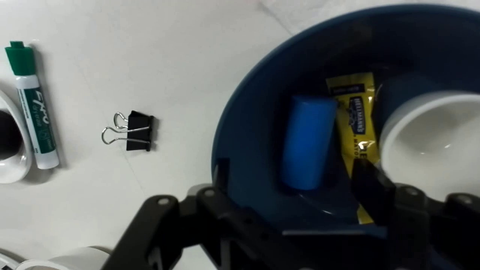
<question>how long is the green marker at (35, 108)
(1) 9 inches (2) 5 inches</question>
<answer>2</answer>
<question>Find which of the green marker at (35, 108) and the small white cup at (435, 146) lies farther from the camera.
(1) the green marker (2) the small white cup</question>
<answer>1</answer>
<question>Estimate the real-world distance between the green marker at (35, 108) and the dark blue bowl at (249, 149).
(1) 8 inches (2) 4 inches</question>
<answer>1</answer>
